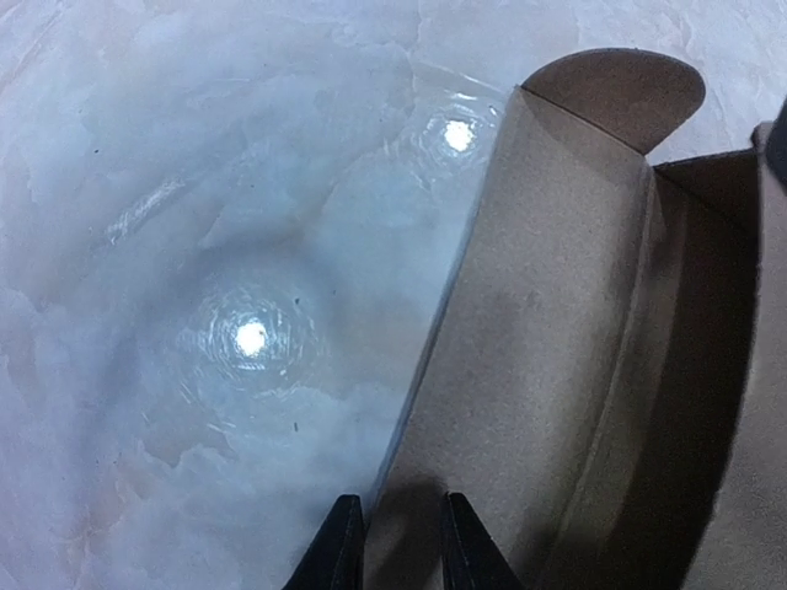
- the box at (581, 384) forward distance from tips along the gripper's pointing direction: 2.2 centimetres
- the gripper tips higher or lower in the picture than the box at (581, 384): lower
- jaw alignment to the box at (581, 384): right 4.8 centimetres, then up 2.0 centimetres
